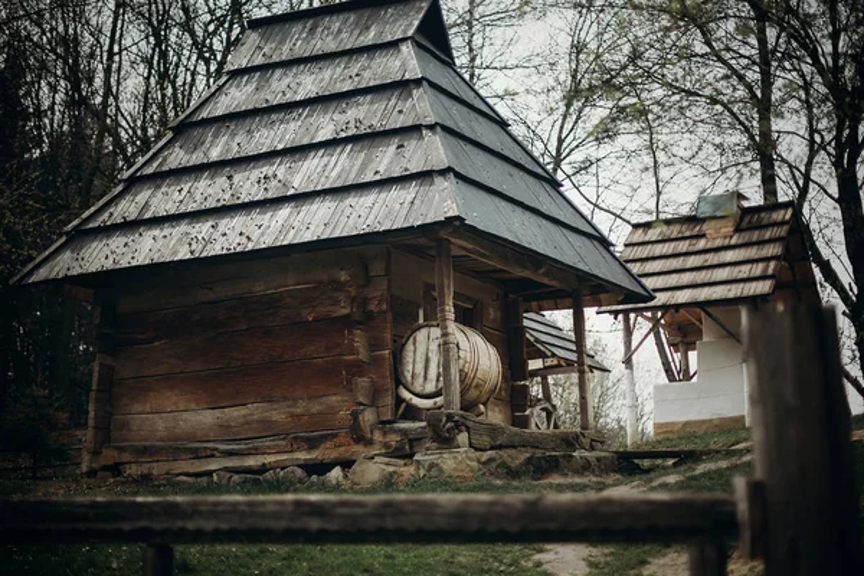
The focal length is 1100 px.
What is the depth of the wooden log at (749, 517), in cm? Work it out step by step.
Edges: (747, 477), (752, 559)
Actual size ≈ 29.4 cm
Size in the image = √((752 - 747)² + (559 - 477)²) = 82 px
Distance = focal length × actual size / size in the image = 1100 × 29.4 / 82 = 394.4 cm
